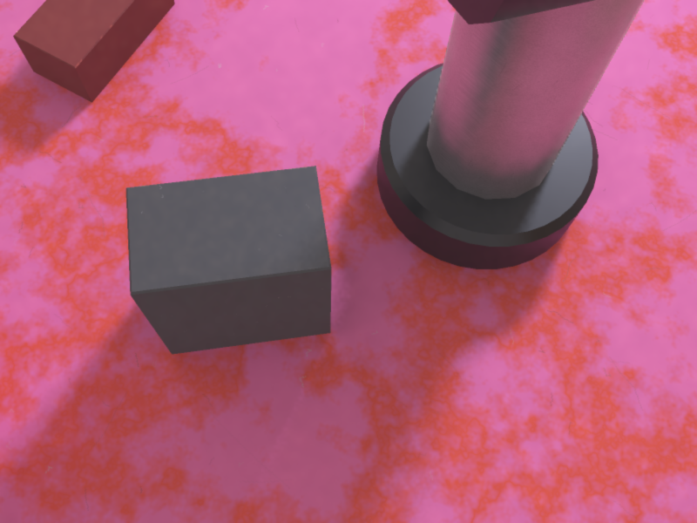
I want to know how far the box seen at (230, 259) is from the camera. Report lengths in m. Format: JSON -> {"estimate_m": 0.273}
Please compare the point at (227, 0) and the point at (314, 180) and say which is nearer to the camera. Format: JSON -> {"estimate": "point at (314, 180)"}
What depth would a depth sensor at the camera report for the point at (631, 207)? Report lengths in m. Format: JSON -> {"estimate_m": 0.375}
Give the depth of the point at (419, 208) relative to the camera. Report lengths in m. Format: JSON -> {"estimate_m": 0.334}
